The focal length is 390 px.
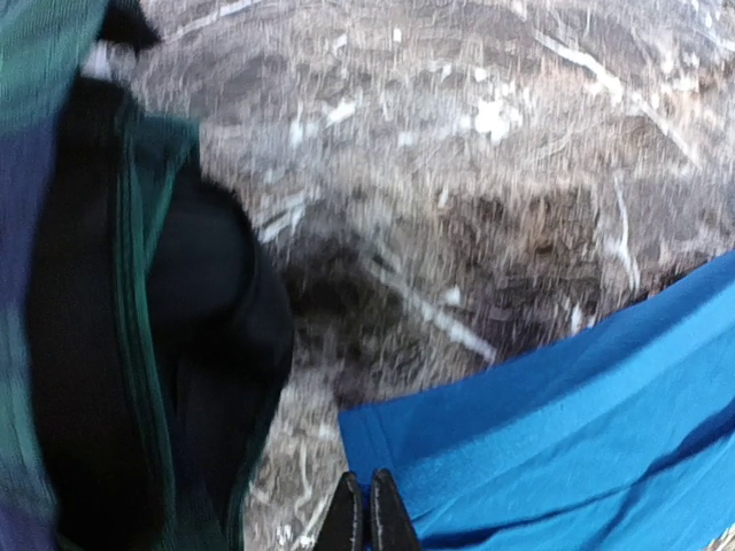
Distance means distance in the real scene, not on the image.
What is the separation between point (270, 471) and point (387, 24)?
0.938ft

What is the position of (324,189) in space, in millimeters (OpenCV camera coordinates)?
(-18, -48, 213)

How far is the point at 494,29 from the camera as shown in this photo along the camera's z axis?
0.230 metres

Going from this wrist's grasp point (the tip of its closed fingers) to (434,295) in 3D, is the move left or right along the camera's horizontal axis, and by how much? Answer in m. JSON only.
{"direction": "right", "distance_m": 0.039}

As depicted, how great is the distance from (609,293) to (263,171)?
220 millimetres

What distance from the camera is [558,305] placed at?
0.208 metres

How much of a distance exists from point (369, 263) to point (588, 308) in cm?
13.4

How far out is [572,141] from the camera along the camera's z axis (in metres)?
0.220

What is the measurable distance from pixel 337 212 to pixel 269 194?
0.039m

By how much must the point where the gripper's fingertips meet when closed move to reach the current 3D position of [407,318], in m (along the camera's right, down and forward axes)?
(0.024, -0.032, 0.113)

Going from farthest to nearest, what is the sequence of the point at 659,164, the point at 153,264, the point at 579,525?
the point at 659,164, the point at 579,525, the point at 153,264

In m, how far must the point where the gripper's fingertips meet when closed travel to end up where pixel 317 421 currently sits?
0.110

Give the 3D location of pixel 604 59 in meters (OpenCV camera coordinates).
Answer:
(0.191, -0.168, 0.231)

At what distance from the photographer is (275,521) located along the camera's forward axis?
0.624 feet

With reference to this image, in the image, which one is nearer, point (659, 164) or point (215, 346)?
point (215, 346)

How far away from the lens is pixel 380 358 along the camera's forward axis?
7.97 inches

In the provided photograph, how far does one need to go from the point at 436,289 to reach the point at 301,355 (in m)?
0.079

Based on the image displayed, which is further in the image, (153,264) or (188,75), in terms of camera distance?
(188,75)

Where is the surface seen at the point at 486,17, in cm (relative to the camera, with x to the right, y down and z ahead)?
(9.3, -18.6, 23.1)

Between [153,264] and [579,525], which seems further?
[579,525]

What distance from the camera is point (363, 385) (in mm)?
201

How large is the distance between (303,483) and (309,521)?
0.081ft

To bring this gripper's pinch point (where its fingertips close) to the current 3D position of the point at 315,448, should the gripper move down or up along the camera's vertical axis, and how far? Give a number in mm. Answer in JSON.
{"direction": "down", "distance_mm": 37}

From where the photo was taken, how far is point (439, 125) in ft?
0.718

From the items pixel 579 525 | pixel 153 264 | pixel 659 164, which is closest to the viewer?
pixel 153 264

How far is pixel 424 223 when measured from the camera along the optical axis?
211 mm

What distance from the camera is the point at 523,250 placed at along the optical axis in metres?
0.211
